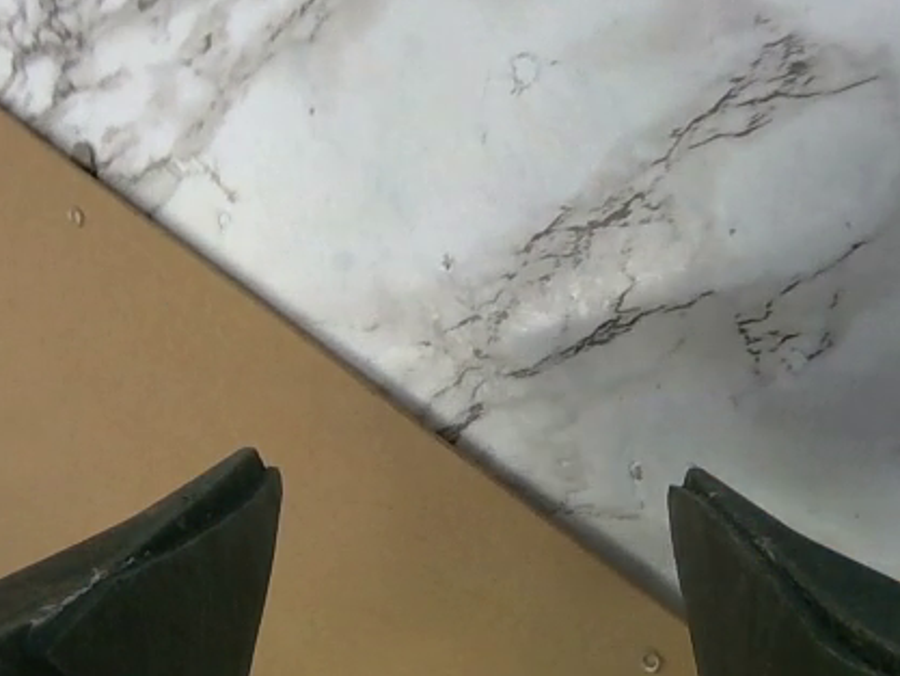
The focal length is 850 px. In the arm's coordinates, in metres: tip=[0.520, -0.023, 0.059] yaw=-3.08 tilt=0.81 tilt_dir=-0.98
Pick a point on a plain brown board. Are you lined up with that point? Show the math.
Plain brown board: at (29, 361)
Where the gripper would land if lowered straight down: (562, 435)
Gap right in the picture ~ -0.177 m
Gap up in the picture ~ 0.005 m
Picture right, in the arm's axes = (cos(yaw), sin(yaw)) = (cos(-3.08), sin(-3.08)) = (-0.998, -0.062)
Picture up, in the arm's axes = (-sin(yaw), cos(yaw)) = (0.062, -0.998)
Move = gap right * picture right + gap up * picture up = -0.177 * (-0.998, -0.062) + 0.005 * (0.062, -0.998) = (0.177, 0.006) m
New position = tip + move = (0.520, -0.023) + (0.177, 0.006) = (0.697, -0.017) m
Distance to move = sqrt(0.177**2 + 0.006**2) = 0.177 m
Lined up (within 0.02 m)? 0.177 >= 0.02, so no
